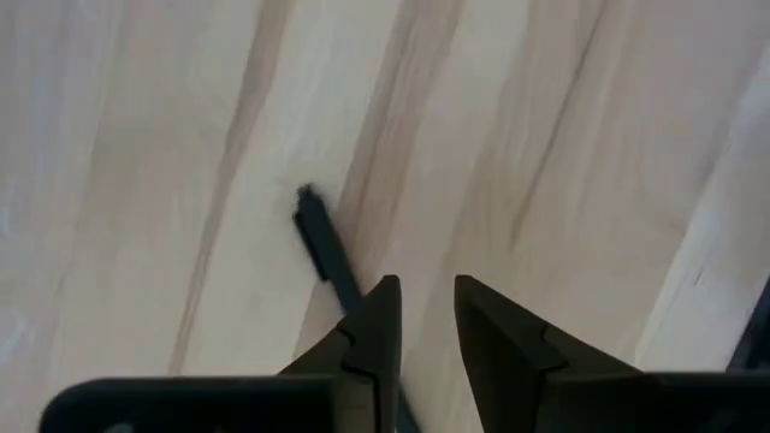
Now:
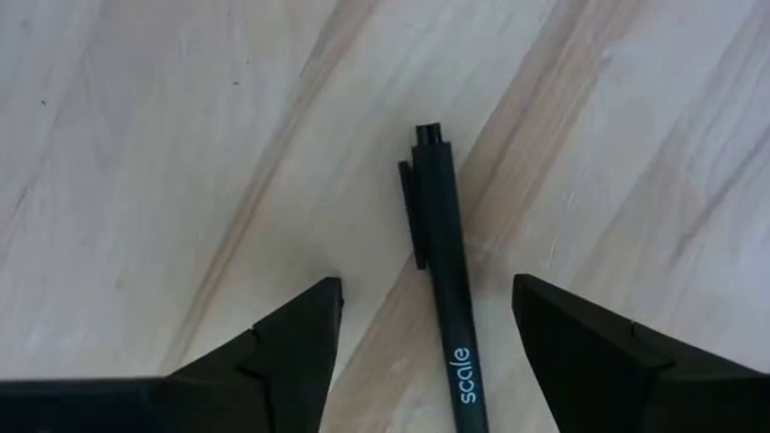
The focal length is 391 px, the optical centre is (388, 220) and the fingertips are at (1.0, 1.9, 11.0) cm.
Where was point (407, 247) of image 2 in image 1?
[313, 269]
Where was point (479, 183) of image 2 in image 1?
[353, 215]
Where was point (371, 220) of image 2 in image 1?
[284, 256]
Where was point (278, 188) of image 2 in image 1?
[221, 242]
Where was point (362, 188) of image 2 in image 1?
[274, 236]
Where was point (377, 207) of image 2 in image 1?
[286, 247]
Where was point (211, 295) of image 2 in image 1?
[194, 311]
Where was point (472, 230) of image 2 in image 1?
[355, 248]
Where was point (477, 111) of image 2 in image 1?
[339, 167]
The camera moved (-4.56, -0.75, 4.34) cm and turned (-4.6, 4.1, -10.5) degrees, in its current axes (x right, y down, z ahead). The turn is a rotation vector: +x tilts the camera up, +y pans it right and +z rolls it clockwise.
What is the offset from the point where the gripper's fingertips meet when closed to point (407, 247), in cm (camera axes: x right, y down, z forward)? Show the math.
Same point in image 1: (313, 269)
Lens distortion: small
With the camera's turn undone = (313, 269) rotated by (4.6, -4.1, 10.5) degrees = (279, 221)
Disparity in x = 279 - 407 = -128 px
Pixels from centre = 279 - 388 = -109 px
Depth = (focal length * move right - pixels from centre * move ahead) / disparity = (391 * (-4.56) - (-109) * 4.34) / (-128) = (-1782.96 - (-473.06)) / (-128) = -1309.9 / (-128) = 10.2 cm
Right of the camera = (x - centre x) * depth / focal length = (407 - 388) * 10.2 / 391 = 0.5 cm
Down from the camera = (y - centre y) * depth / focal length = (247 - 220) * 10.2 / 391 = 0.7 cm
From the fingertips = (right, down, depth) - fingertips = (0.5, 0.7, 10.2) - (1.0, 1.9, 11.0) = (-0.5, -1.2, -0.8) cm
Is that point where the fingertips would close? maybe
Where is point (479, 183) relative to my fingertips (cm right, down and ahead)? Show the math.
Same point in image 1: (353, 215)
Lens distortion: small
With the camera's turn undone = (353, 215) rotated by (4.6, -4.1, 10.5) degrees = (329, 175)
Disparity in x = 329 - 479 = -150 px
Pixels from centre = 329 - 388 = -59 px
Depth = (focal length * move right - pixels from centre * move ahead) / disparity = (391 * (-4.56) - (-59) * 4.34) / (-150) = (-1782.96 - (-256.06)) / (-150) = -1526.9 / (-150) = 10.2 cm
Right of the camera = (x - centre x) * depth / focal length = (479 - 388) * 10.2 / 391 = 2.4 cm
Down from the camera = (y - centre y) * depth / focal length = (183 - 220) * 10.2 / 391 = -1.0 cm
From the fingertips = (right, down, depth) - fingertips = (2.4, -1.0, 10.2) - (1.0, 1.9, 11.0) = (1.4, -2.9, -0.8) cm
Is that point where the fingertips would close? no
